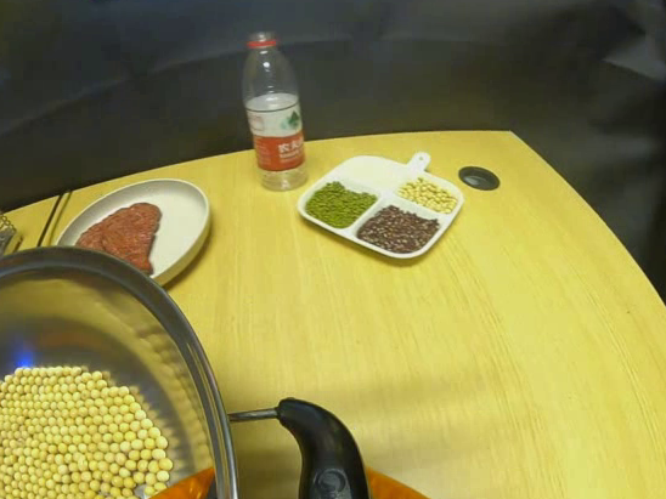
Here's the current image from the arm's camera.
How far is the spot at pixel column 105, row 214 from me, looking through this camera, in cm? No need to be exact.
45 centimetres.

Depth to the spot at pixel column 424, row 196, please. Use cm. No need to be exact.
44 centimetres.

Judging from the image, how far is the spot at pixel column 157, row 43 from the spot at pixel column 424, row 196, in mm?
418 millimetres.

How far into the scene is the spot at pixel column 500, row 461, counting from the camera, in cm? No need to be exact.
22 centimetres.

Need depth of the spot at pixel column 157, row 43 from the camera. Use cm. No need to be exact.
42 centimetres.

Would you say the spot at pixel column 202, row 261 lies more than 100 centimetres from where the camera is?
No.

